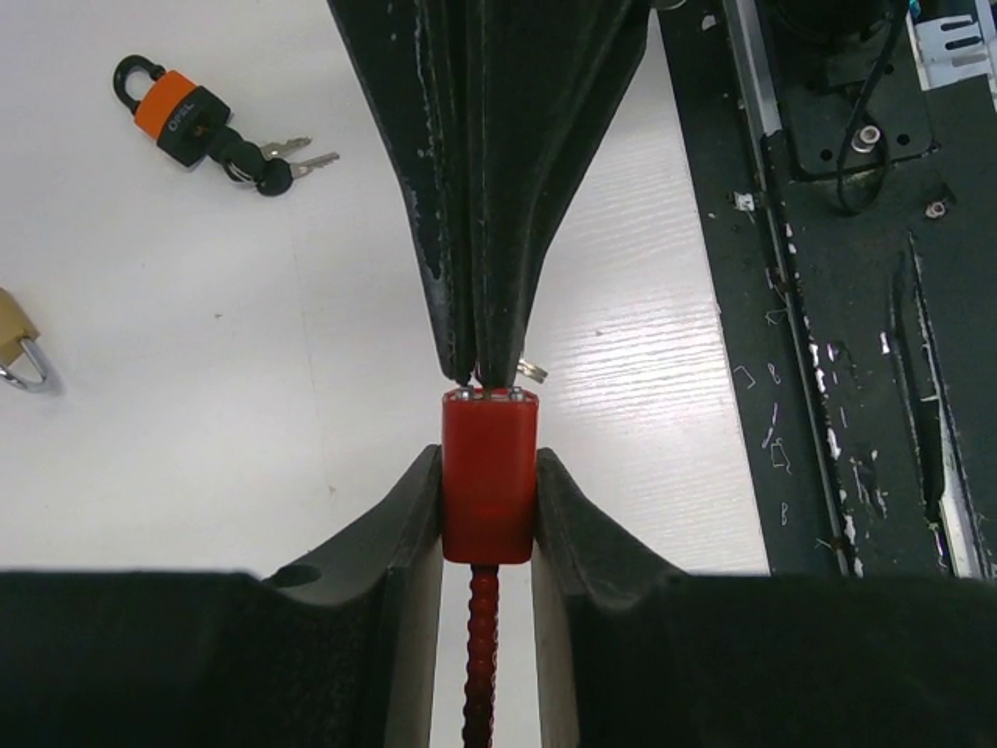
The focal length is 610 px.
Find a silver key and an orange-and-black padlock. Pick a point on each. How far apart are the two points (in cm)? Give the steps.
Silver key: pixel (299, 170), depth ≈ 37.1 cm
Orange-and-black padlock: pixel (178, 112), depth ≈ 35.5 cm
Difference in the image plane ≈ 7.4 cm
Depth difference = 37.1 − 35.5 = 1.6 cm
Straight-line distance = √(difference in the image plane² + depth difference²) = √(7.4² + 1.6²) = 7.6 cm
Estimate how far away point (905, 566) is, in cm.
31.8
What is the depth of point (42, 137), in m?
0.395
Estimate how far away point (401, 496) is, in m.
0.109
